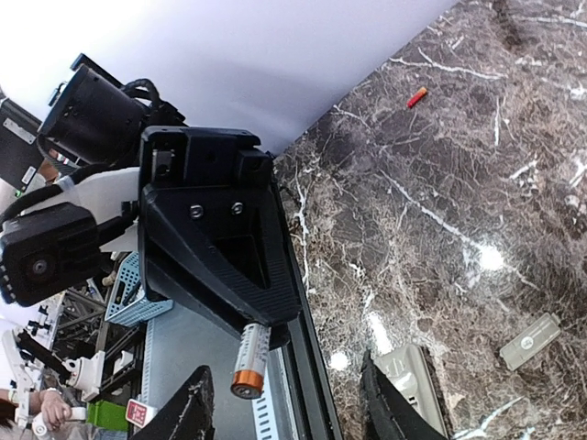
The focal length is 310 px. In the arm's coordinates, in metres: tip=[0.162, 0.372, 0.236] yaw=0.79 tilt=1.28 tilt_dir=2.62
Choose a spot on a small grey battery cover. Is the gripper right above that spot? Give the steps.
Small grey battery cover: at (541, 334)
Going straight down, the gripper lands at: (451, 406)
Error right in the image ≈ 0.096 m
Error up in the image ≈ 0.033 m
Image right, in the arm's axes = (cos(yaw), sin(yaw)) = (cos(0.79), sin(0.79)) = (0.704, 0.710)
Image up, in the arm's axes = (-sin(yaw), cos(yaw)) = (-0.710, 0.704)
Move = error right × image right + error up × image up = 0.096 × (0.704, 0.710) + 0.033 × (-0.710, 0.704) = (0.044, 0.091) m
Target = tip + move = (0.162, 0.372) + (0.044, 0.091) = (0.206, 0.463) m
Length of the move = √(0.044² + 0.091²) = 0.101 m
Lined up (within 0.02 m)? 0.101 ≥ 0.02, so no
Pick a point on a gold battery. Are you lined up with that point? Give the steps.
Gold battery: at (248, 379)
Going straight down, the gripper lands at: (451, 406)
Error right in the image ≈ -0.007 m
Error up in the image ≈ -0.001 m
Image right, in the arm's axes = (cos(yaw), sin(yaw)) = (cos(0.79), sin(0.79)) = (0.704, 0.710)
Image up, in the arm's axes = (-sin(yaw), cos(yaw)) = (-0.710, 0.704)
Move = error right × image right + error up × image up = -0.007 × (0.704, 0.710) + (-0.001) × (-0.710, 0.704) = (-0.004, -0.006) m
Target = tip + move = (0.162, 0.372) + (-0.004, -0.006) = (0.158, 0.366) m
Length of the move = √((-0.004)² + (-0.006)²) = 0.007 m
Lined up (within 0.02 m)? 0.007 < 0.02, so yes
